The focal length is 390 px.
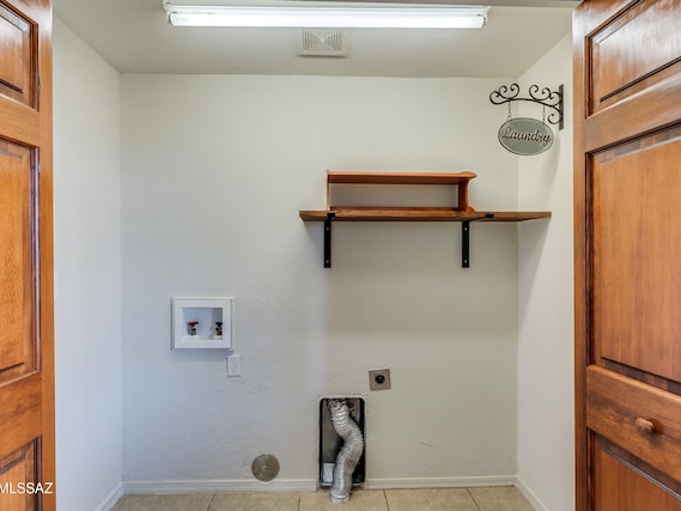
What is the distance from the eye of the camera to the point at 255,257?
230 cm

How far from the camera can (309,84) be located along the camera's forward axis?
229 cm

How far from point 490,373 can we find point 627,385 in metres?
1.39

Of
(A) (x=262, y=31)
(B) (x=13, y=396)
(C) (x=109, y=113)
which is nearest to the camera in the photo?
(B) (x=13, y=396)

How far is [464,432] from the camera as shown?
2.35 meters

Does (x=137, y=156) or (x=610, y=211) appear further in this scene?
(x=137, y=156)

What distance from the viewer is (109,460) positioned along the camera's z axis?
6.98ft

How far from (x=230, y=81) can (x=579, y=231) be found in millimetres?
1985

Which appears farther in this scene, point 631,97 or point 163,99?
point 163,99

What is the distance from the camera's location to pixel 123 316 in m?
2.27

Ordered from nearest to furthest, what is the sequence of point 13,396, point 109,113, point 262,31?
point 13,396, point 262,31, point 109,113

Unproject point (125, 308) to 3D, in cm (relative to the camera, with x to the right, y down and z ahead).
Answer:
(-127, 31, 227)

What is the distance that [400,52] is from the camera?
2011 millimetres

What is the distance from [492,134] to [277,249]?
1.46 metres

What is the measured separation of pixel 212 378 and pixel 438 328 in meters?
1.38

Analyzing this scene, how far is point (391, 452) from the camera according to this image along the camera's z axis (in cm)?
233

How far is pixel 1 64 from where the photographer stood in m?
0.97

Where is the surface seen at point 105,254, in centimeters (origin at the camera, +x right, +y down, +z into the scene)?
(-129, -1, 211)

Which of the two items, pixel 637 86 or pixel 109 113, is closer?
pixel 637 86

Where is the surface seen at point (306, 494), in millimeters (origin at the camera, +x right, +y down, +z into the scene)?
(-194, 1378, 2239)

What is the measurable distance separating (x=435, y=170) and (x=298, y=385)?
152 cm

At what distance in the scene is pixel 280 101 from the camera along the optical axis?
229 cm

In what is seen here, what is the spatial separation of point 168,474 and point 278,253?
145 cm
